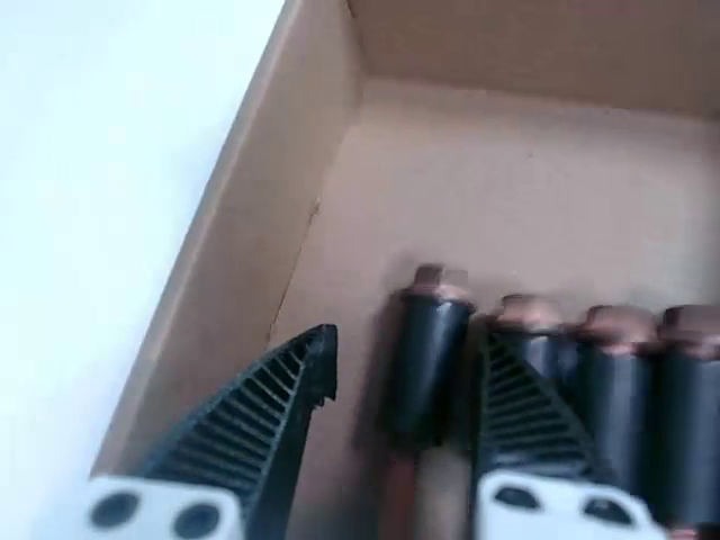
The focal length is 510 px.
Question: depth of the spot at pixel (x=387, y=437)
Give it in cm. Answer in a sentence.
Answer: The distance from the camera to the spot at pixel (x=387, y=437) is 14.0 centimeters.

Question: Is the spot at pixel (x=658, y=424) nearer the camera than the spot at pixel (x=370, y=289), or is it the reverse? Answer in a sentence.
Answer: Of the spot at pixel (x=658, y=424) and the spot at pixel (x=370, y=289), the camera is closer to the spot at pixel (x=658, y=424).

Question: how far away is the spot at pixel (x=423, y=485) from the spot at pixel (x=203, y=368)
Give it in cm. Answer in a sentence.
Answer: Taking depth into account, the spot at pixel (x=203, y=368) and the spot at pixel (x=423, y=485) are 6.5 centimeters apart.

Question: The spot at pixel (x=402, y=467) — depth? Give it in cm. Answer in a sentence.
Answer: The camera depth at the spot at pixel (x=402, y=467) is 13.0 centimeters.

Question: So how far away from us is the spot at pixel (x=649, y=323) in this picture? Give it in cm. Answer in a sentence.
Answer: Along the camera's viewing axis, the spot at pixel (x=649, y=323) is 12.3 centimeters out.

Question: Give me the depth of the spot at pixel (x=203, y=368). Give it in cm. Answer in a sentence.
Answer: Judging by eye, the spot at pixel (x=203, y=368) is 13.0 centimeters from the camera.

